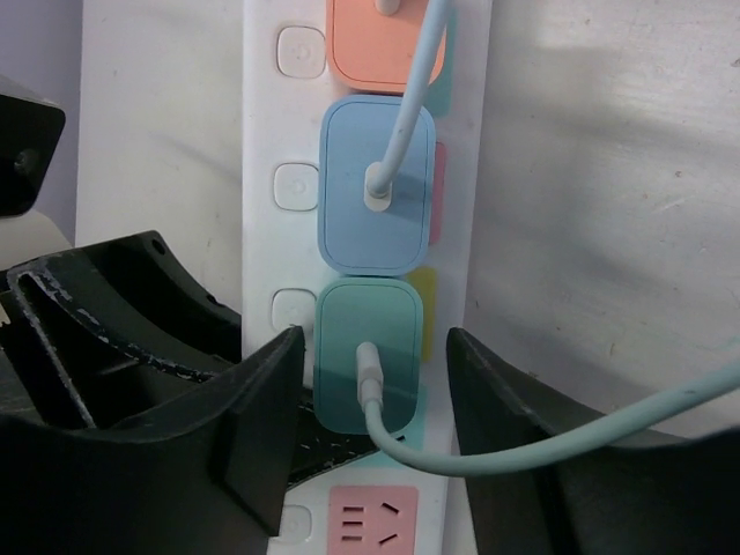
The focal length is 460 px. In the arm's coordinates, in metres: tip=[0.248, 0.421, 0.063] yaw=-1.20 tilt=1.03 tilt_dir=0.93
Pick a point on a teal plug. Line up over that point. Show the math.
Teal plug: at (368, 353)
Going straight down, the gripper lands at: (375, 339)
Gap right in the picture ≈ 0.009 m
Gap up in the picture ≈ -0.001 m
Picture right, in the arm's axes = (cos(yaw), sin(yaw)) = (cos(-1.20), sin(-1.20)) = (0.362, -0.932)
Picture up, in the arm's axes = (-sin(yaw), cos(yaw)) = (0.932, 0.362)
Move = gap right · picture right + gap up · picture up = 0.009 · (0.362, -0.932) + (-0.001) · (0.932, 0.362) = (0.002, -0.009) m
Goal = tip + move = (0.248, 0.421) + (0.002, -0.009) = (0.250, 0.412) m
Length of the move = √(0.002² + (-0.009)²) = 0.009 m
Already lined up (within 0.02 m)? 0.009 < 0.02, so yes
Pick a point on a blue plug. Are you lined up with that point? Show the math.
Blue plug: at (376, 186)
Going straight down, the gripper lands at: (375, 339)
Gap right in the picture ≈ 0.012 m
Gap up in the picture ≈ 0.047 m
Picture right, in the arm's axes = (cos(yaw), sin(yaw)) = (cos(-1.20), sin(-1.20)) = (0.362, -0.932)
Picture up, in the arm's axes = (-sin(yaw), cos(yaw)) = (0.932, 0.362)
Move = gap right · picture right + gap up · picture up = 0.012 · (0.362, -0.932) + 0.047 · (0.932, 0.362) = (0.048, 0.006) m
Goal = tip + move = (0.248, 0.421) + (0.048, 0.006) = (0.296, 0.427) m
Length of the move = √(0.048² + 0.006²) = 0.048 m
Lined up (within 0.02 m)? 0.048 ≥ 0.02, so no
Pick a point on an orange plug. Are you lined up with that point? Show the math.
Orange plug: at (382, 42)
Going straight down, the gripper lands at: (375, 339)
Gap right in the picture ≈ 0.010 m
Gap up in the picture ≈ 0.089 m
Picture right, in the arm's axes = (cos(yaw), sin(yaw)) = (cos(-1.20), sin(-1.20)) = (0.362, -0.932)
Picture up, in the arm's axes = (-sin(yaw), cos(yaw)) = (0.932, 0.362)
Move = gap right · picture right + gap up · picture up = 0.010 · (0.362, -0.932) + 0.089 · (0.932, 0.362) = (0.087, 0.023) m
Goal = tip + move = (0.248, 0.421) + (0.087, 0.023) = (0.335, 0.444) m
Length of the move = √(0.087² + 0.023²) = 0.090 m
Lined up (within 0.02 m)? 0.090 ≥ 0.02, so no
